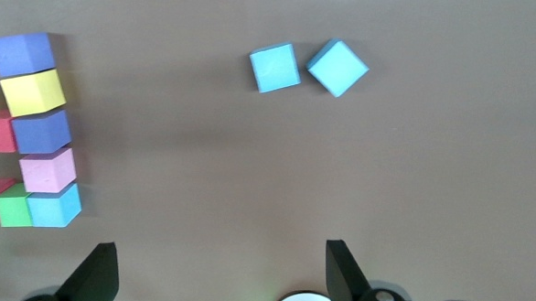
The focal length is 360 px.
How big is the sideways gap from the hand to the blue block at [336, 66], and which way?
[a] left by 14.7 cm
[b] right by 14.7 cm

b

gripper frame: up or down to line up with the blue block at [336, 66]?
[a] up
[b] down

a

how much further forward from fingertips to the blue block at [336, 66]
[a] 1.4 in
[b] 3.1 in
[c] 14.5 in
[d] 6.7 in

c

